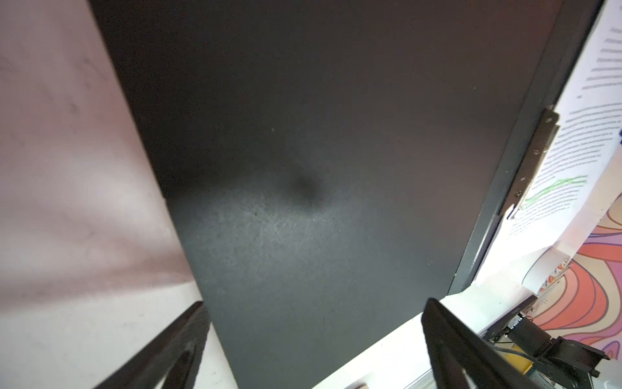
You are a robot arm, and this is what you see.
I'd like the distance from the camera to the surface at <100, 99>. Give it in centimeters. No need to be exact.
6
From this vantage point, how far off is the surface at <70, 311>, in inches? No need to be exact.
3
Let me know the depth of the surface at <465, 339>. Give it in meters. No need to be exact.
0.07
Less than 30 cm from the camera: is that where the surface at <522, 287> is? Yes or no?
no
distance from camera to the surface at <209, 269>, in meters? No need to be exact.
0.10
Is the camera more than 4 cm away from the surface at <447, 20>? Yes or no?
yes
